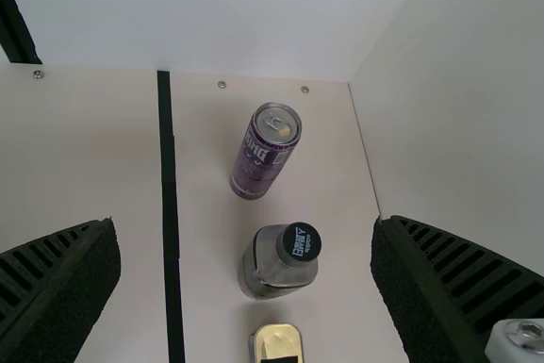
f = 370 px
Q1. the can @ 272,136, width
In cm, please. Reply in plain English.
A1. My estimate is 5.3 centimetres.

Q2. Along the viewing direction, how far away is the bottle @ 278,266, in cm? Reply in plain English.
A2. Approximately 35.6 centimetres.

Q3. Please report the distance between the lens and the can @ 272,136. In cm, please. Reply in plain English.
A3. The can @ 272,136 sits about 39.4 centimetres away.

